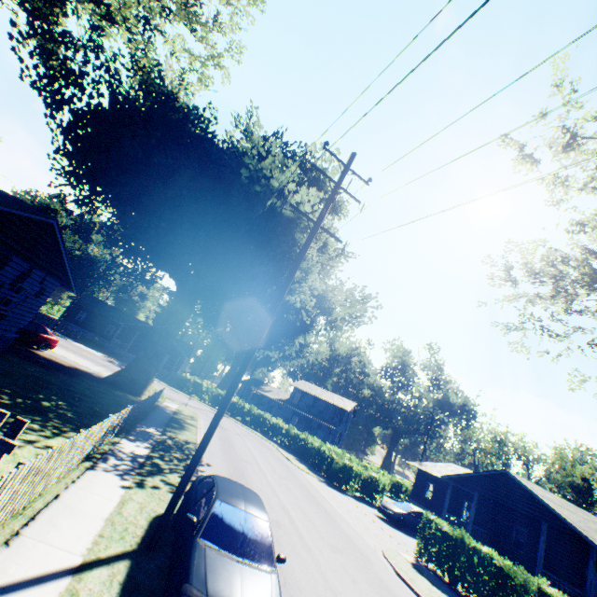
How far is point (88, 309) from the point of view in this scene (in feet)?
165

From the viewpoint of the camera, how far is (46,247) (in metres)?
14.8

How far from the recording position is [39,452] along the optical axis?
7.98m

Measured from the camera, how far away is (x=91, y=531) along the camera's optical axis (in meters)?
5.89

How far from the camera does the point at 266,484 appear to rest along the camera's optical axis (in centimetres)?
1548

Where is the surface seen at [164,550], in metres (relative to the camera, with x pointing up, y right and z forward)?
(-5.37, -2.85, 6.35)

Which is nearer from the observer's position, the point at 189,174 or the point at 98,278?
the point at 189,174

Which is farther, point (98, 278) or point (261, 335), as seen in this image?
point (98, 278)

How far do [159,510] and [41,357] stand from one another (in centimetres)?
1732

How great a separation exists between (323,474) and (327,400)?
75.8ft

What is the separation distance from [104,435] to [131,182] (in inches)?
467

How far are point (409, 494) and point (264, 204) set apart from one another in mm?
40227

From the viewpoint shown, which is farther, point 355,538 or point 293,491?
point 293,491

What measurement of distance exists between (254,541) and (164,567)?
185 centimetres

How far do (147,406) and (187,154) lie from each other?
15803 mm

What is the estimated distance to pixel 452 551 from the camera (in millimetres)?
13992

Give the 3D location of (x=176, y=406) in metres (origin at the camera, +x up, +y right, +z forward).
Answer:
(-9.17, -10.36, 25.41)

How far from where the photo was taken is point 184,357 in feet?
184

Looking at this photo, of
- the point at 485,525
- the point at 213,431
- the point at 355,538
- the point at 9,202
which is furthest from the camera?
the point at 485,525

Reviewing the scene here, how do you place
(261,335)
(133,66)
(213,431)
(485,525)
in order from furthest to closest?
(485,525) → (133,66) → (261,335) → (213,431)

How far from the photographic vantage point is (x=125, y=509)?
712 centimetres

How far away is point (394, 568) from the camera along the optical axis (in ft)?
40.2

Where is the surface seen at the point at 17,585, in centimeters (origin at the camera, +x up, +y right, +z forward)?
(-399, -391, 415)
